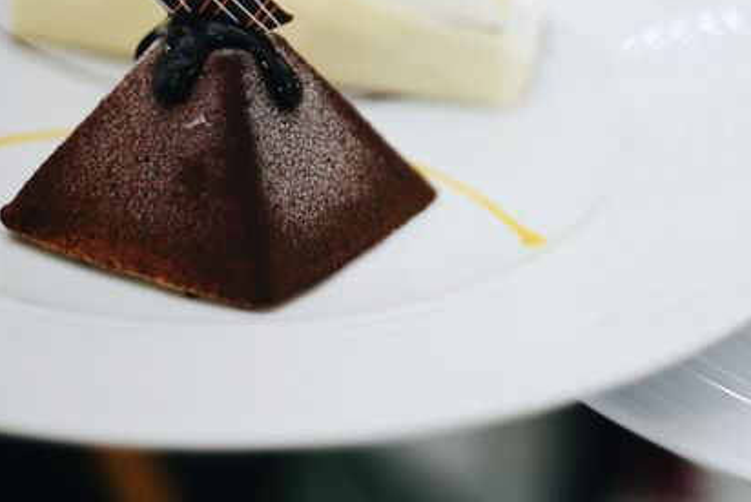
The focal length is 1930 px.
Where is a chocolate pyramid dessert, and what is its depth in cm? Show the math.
Position in the image: (219, 156)
Edge pixels: (62, 145), (431, 188)
Apparent size = √((431 - 62)² + (188 - 145)²) = 371 px
Physical size ≈ 5.8 cm
Depth = focal length × physical size / apparent size = 1930 × 5.8 / 371 = 30.2 cm
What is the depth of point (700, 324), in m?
0.283
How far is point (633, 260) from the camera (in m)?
0.301
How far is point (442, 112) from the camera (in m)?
0.361
